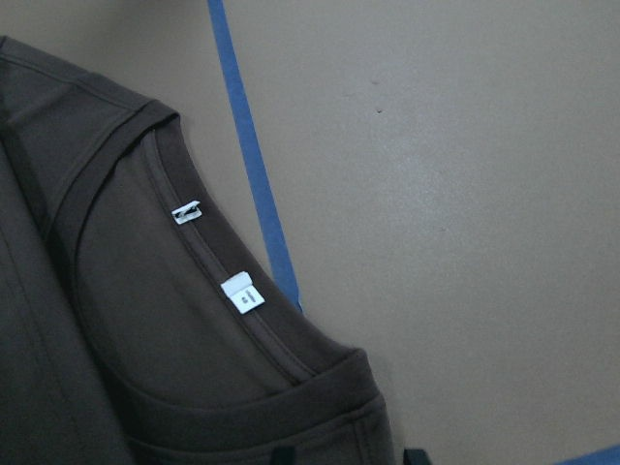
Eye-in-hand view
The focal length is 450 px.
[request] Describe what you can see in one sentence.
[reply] A dark garment with small white labels inside its neckline lies on a plain, light surface marked with strips of blue tape.
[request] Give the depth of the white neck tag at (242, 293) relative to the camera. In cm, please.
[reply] 20.9
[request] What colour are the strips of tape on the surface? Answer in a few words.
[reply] They are blue.
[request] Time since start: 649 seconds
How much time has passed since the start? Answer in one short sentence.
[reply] 649 seconds have passed since the start.
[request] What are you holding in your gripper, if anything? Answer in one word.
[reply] Nothing
